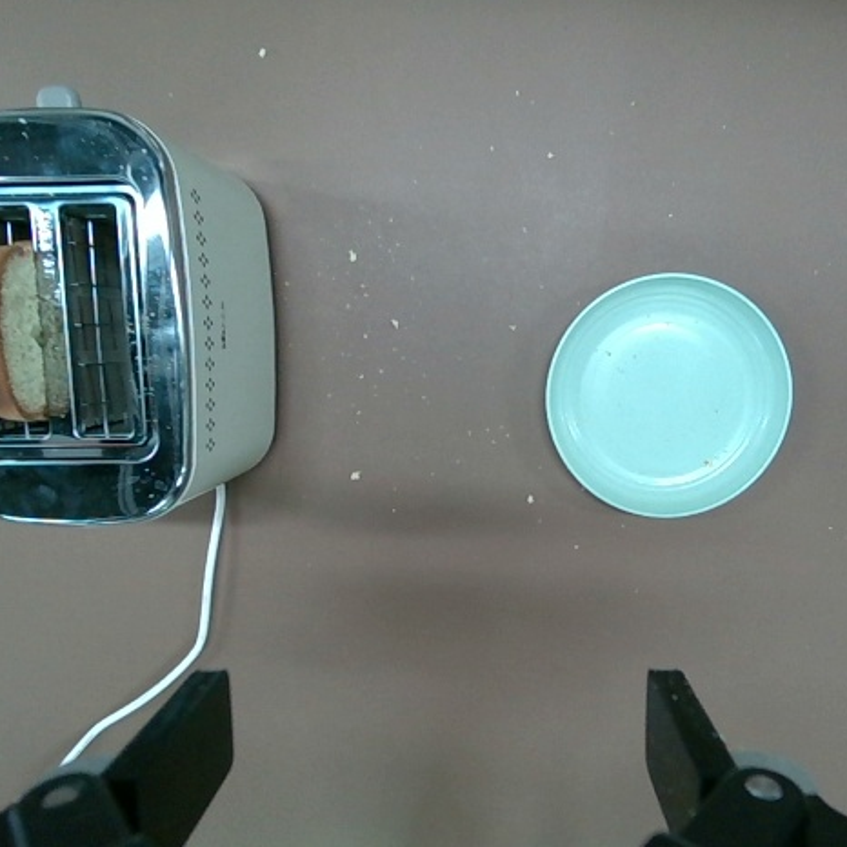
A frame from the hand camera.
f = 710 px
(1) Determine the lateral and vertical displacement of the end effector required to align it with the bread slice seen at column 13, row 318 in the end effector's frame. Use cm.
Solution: Left: 25.3 cm, up: 9.8 cm.
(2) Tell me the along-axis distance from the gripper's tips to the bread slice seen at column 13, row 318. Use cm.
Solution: 23.4 cm.
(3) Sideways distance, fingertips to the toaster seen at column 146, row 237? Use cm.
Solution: Left: 18.8 cm.
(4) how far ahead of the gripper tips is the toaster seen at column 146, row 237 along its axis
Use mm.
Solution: 256 mm.
